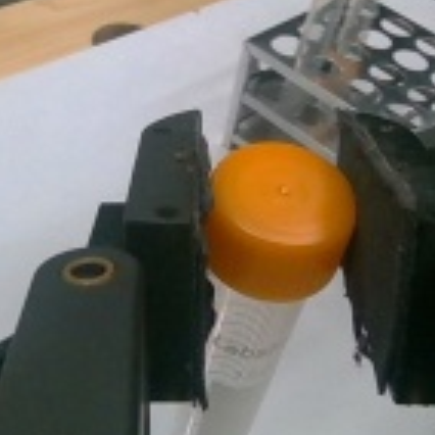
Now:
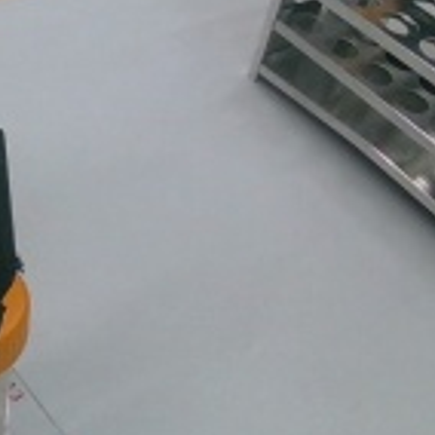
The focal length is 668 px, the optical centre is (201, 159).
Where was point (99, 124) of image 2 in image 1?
[79, 214]
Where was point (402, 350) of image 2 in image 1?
[393, 420]
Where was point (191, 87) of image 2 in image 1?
hidden
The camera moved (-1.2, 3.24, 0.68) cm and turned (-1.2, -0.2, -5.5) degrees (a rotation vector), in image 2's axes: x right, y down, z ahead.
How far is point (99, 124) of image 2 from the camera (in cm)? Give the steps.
Match in image 1: (79, 214)
Lens distortion: small
With the camera's turn undone = (79, 214) rotated by (1.2, 0.2, 5.5) degrees = (78, 188)
Disparity in y = 188 - 124 = 64 px
Pixels from centre = 188 - 159 = 29 px
Depth = (focal length * move down - pixels from centre * move ahead) / disparity = (668 * 3.24 - 29 * 0.68) / 64 = (2164.32 - 19.72) / 64 = 2144.6 / 64 = 33.5 cm
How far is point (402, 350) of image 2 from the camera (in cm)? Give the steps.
Match in image 1: (393, 420)
Lens distortion: small
With the camera's turn undone = (393, 420) rotated by (1.2, 0.2, 5.5) degrees = (369, 421)
Disparity in y = 421 - 350 = 71 px
Pixels from centre = 421 - 159 = 262 px
Depth = (focal length * move down - pixels from centre * move ahead) / disparity = (668 * 3.24 - 262 * 0.68) / 71 = (2164.32 - 178.16) / 71 = 1986.16 / 71 = 28.0 cm
